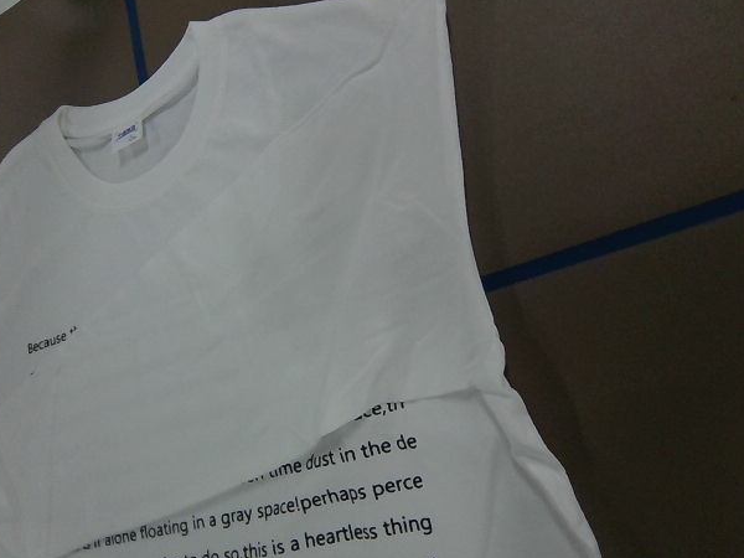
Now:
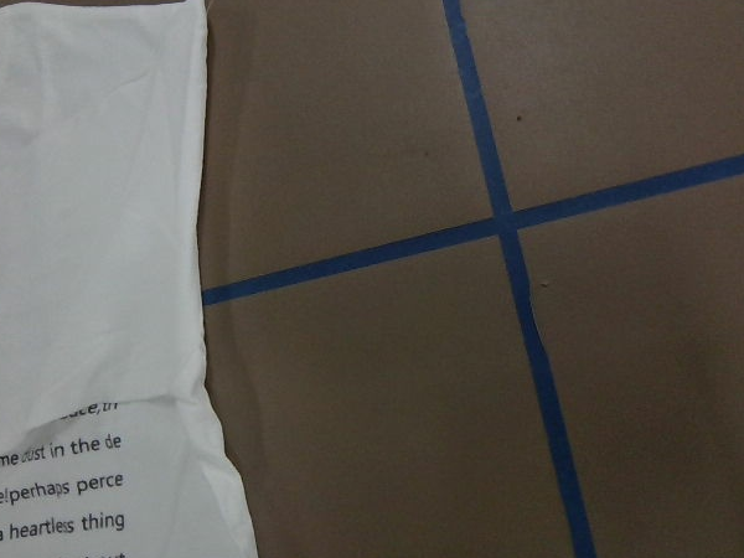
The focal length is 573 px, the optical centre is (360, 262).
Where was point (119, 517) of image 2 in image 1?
[425, 520]
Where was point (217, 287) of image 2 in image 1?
[495, 272]
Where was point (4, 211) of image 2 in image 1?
[247, 220]
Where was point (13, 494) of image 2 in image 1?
[304, 502]
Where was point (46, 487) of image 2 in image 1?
[338, 493]
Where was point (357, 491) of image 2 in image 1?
[712, 480]
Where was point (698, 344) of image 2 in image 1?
out of view
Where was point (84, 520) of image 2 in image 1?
[386, 525]
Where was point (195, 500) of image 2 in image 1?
[513, 499]
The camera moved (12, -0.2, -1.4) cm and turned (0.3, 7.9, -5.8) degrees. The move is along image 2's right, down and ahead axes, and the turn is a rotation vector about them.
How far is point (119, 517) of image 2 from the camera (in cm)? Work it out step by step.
In image 1: (425, 520)
Lens distortion: small
Corrected for the turn = (425, 520) rotated by (-0.3, -7.9, 5.8) degrees = (319, 524)
Parallax in x = 319 − 119 = 200 px
Pixels from centre = 319 − 360 = -41 px
Depth = (focal length × move right − pixels from centre × move ahead) ÷ parallax = (573 × 12 − (-41) × (-1.4)) ÷ 200 = (6876 − 57.4) ÷ 200 = 6818.6 ÷ 200 = 34.1 cm
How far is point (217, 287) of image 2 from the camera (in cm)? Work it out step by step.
In image 1: (495, 272)
Lens distortion: small
Corrected for the turn = (495, 272) rotated by (-0.3, -7.9, 5.8) degrees = (412, 284)
Parallax in x = 412 − 217 = 195 px
Pixels from centre = 412 − 360 = 52 px
Depth = (focal length × move right − pixels from centre × move ahead) ÷ parallax = (573 × 12 − 52 × (-1.4)) ÷ 195 = (6876 − (-72.8)) ÷ 195 = 6948.8 ÷ 195 = 35.6 cm
